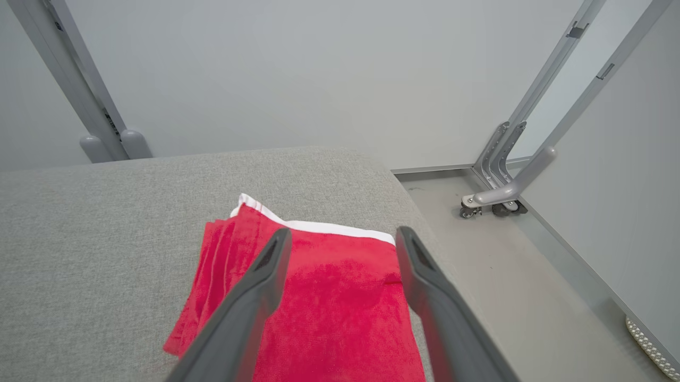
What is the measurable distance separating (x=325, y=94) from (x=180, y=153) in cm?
35.1

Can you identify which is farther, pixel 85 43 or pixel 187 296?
pixel 85 43

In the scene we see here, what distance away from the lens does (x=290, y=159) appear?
1.098 feet

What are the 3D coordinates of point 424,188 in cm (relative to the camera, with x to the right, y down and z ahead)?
(24.8, -0.8, 76.3)

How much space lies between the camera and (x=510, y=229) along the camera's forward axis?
0.682 metres

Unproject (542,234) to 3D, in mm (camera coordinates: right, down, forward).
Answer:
(544, 117, 687)

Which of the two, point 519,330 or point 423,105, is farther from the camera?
point 423,105

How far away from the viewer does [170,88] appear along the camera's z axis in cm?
48.7

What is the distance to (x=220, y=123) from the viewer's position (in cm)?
56.3

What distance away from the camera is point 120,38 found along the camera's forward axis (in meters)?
0.411

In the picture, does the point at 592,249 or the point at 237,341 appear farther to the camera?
the point at 592,249

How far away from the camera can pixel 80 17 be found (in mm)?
376

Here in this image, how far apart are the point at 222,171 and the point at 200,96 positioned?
0.988 feet

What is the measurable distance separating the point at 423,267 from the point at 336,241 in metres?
0.123

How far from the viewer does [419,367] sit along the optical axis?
16.9 centimetres

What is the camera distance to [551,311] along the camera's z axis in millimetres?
563

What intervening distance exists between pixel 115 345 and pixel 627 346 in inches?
34.21
